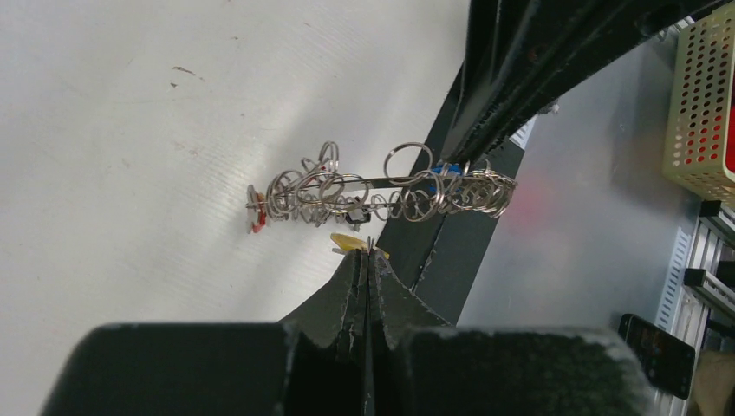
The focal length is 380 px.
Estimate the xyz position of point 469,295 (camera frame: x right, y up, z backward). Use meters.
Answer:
(0.110, -0.095, -0.430)

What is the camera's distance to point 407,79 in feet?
1.369

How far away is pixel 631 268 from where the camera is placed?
54.4 cm

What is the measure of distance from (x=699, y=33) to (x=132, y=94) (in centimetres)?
79.0

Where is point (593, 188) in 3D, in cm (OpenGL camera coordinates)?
(31.0, 3.3, -52.6)

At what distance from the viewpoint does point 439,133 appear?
1.408 feet

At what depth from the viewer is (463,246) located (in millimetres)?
431

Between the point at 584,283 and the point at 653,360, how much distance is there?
16.2 cm

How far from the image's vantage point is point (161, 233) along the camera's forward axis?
1.033ft

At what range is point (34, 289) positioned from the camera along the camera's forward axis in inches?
10.99

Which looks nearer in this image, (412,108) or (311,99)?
(311,99)

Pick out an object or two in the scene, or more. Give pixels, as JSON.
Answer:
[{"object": "keyring", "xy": [373, 182]}]

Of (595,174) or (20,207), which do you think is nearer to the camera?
(20,207)

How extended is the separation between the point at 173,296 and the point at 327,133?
0.667ft

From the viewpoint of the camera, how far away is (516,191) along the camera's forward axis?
47.1 cm

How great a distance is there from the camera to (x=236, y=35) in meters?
0.349

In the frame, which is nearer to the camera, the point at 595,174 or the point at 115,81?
the point at 115,81

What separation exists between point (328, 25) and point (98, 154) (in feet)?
0.800
